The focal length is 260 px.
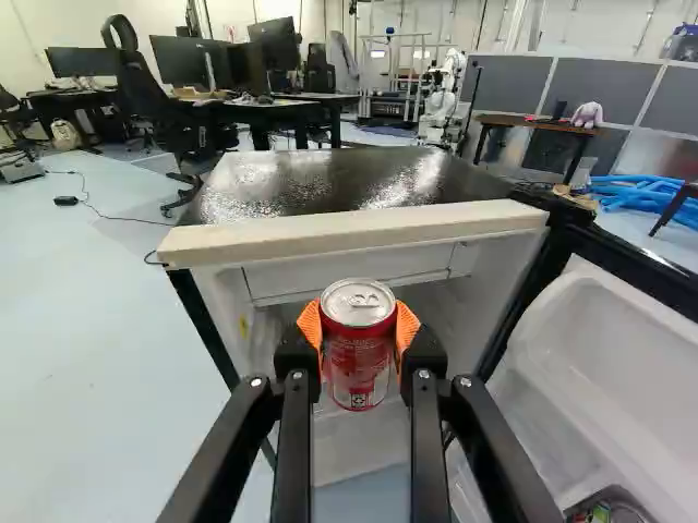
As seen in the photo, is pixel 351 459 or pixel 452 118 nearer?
pixel 351 459

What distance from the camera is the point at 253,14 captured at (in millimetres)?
4983

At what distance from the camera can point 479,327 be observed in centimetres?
48.6

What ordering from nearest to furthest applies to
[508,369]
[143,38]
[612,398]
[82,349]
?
[612,398]
[508,369]
[82,349]
[143,38]

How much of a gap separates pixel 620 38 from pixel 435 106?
5138 millimetres

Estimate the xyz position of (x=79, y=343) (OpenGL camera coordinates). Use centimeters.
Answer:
(-119.3, -31.1, -107.8)

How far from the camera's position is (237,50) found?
80.08 inches

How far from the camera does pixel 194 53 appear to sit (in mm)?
2049

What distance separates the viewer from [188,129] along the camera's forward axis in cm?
168.5

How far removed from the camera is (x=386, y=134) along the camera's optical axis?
5.097 m

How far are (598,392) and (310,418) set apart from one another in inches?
14.48

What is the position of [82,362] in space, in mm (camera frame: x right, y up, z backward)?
(-1104, -365, -1009)

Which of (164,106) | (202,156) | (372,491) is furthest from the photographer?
(202,156)

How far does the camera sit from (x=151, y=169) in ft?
10.041

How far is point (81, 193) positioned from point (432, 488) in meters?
3.660

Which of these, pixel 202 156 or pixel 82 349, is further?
pixel 202 156

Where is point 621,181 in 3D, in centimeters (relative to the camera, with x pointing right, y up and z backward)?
(259.6, 88.9, -252.5)

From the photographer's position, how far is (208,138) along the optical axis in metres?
1.749

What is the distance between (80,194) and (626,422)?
3743 millimetres

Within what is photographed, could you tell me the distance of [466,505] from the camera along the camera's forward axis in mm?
557

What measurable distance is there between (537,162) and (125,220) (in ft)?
12.680

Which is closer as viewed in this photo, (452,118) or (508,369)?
(508,369)

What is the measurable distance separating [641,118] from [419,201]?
3.465 m
